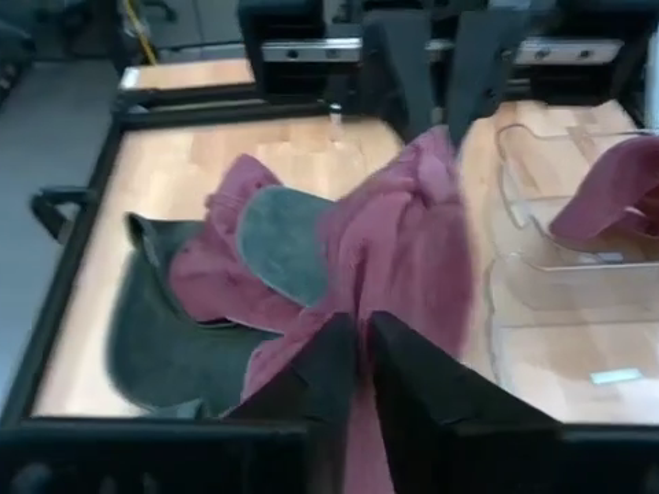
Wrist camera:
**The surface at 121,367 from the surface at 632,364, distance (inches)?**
18.0 in

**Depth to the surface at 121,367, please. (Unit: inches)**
14.8 in

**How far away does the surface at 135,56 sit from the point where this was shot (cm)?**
208.5 cm

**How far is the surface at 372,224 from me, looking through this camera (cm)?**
12.0 cm

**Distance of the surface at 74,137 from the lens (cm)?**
199.3 cm

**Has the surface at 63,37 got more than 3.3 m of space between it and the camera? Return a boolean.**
false

